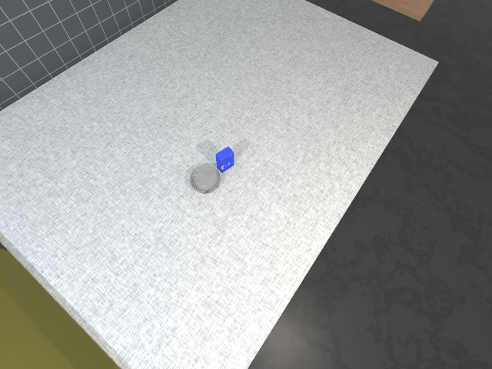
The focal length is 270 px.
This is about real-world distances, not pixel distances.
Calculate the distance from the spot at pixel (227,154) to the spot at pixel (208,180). 7.1cm
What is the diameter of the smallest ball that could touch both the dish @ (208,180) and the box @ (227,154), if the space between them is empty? 0.5cm
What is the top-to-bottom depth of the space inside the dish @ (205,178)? 0.9cm
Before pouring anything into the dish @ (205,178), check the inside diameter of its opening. 6.2cm
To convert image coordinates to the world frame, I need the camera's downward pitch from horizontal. 63°
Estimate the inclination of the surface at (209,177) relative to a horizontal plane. 0°
